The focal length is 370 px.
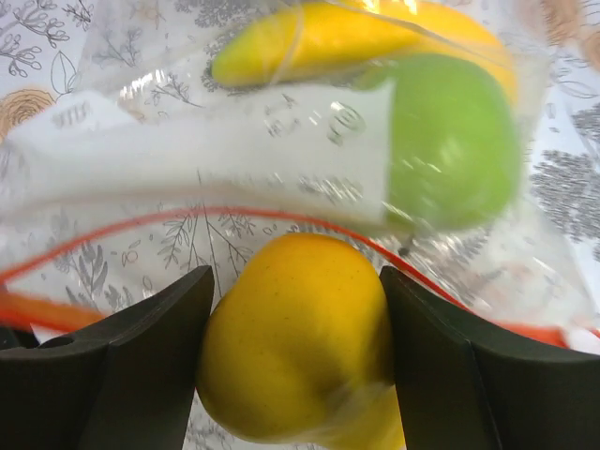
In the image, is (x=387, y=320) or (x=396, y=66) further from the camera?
(x=396, y=66)

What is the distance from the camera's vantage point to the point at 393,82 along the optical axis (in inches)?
7.51

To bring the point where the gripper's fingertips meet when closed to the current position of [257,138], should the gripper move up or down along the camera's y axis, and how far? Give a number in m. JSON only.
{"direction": "up", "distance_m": 0.067}

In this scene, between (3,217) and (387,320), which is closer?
(387,320)

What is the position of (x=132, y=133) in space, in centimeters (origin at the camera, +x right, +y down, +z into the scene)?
(-8.9, -5.1, 19.4)

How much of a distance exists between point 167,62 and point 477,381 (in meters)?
0.21

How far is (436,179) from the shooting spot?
17.9 cm

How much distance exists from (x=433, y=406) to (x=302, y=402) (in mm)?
34

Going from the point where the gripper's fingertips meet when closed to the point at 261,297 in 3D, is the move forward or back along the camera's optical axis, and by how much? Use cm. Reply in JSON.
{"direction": "back", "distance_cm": 4.2}

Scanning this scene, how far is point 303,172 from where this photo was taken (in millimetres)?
186

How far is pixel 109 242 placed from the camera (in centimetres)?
19.5

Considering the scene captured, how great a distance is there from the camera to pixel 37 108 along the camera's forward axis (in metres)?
0.20

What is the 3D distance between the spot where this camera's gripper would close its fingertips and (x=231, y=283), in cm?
5.6

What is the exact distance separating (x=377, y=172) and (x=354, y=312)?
0.10m

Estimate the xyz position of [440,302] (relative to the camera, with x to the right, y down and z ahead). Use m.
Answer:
(0.040, 0.021, 0.104)

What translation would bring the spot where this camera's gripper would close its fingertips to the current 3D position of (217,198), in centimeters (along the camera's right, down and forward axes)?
(-4.3, -3.5, 4.6)

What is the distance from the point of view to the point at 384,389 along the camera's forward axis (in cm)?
11.7

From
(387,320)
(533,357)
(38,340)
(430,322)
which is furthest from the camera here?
(38,340)

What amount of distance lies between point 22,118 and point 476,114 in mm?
246

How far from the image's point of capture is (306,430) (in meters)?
0.10

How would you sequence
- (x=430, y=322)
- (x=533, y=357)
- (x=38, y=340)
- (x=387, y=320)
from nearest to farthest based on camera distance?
(x=533, y=357), (x=430, y=322), (x=387, y=320), (x=38, y=340)

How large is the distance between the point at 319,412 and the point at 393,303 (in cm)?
4.8

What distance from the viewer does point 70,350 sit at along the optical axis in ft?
0.22

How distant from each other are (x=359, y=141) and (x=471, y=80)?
6.8 cm

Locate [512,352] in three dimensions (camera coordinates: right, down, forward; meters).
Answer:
(0.038, 0.022, 0.065)

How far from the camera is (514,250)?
19.5 cm
